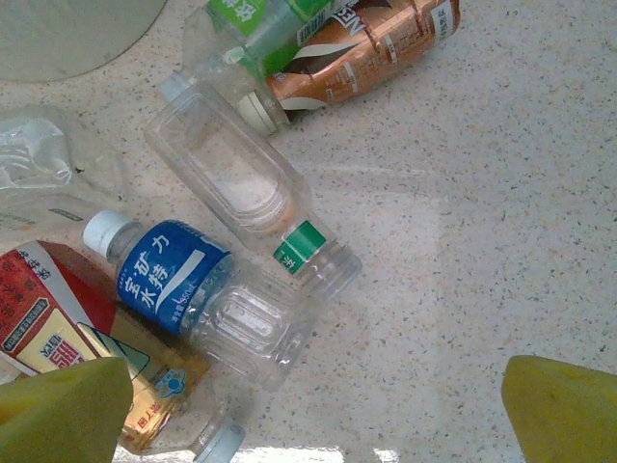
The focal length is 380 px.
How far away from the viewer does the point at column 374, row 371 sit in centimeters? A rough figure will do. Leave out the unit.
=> 27
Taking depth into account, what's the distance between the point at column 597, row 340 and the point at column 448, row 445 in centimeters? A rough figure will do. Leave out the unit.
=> 13
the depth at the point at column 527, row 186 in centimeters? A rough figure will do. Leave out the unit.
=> 29
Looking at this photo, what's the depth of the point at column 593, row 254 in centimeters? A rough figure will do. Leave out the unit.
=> 28
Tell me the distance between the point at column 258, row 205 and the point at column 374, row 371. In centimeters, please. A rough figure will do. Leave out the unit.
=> 15
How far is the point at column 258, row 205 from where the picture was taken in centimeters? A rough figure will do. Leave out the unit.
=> 23
